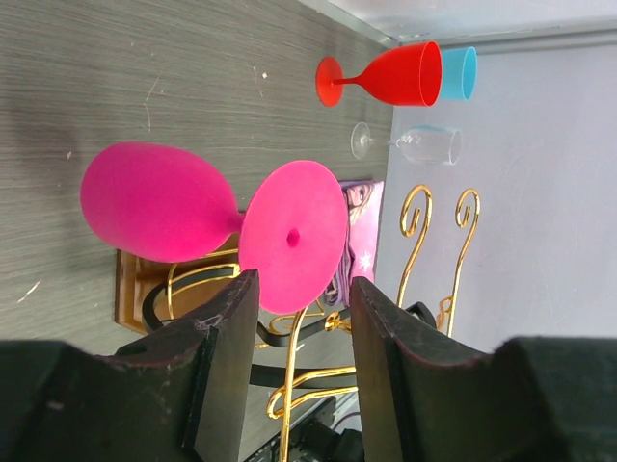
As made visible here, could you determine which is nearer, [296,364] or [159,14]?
[159,14]

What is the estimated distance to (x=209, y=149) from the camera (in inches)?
17.51

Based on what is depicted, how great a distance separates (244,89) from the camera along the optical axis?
46.8 cm

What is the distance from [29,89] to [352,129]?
0.495 m

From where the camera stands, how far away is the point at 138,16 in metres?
0.351

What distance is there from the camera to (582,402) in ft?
0.104

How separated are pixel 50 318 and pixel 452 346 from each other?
0.379 m

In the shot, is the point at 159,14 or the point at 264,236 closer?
the point at 264,236

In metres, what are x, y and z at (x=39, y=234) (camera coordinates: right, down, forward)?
(-0.232, 0.001, 0.321)

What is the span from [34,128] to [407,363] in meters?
0.356

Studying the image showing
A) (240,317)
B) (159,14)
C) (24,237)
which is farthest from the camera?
(159,14)

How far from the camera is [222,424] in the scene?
0.086 metres

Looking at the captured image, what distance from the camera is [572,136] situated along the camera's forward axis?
67.0 cm

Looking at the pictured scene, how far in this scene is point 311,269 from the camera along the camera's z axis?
0.643 ft

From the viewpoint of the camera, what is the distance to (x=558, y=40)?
2.115 feet

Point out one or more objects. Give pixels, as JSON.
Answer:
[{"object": "pink wine glass", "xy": [155, 202]}]

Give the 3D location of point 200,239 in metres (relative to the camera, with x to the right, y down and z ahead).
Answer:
(-0.064, 0.004, 0.222)

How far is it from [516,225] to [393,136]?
324mm
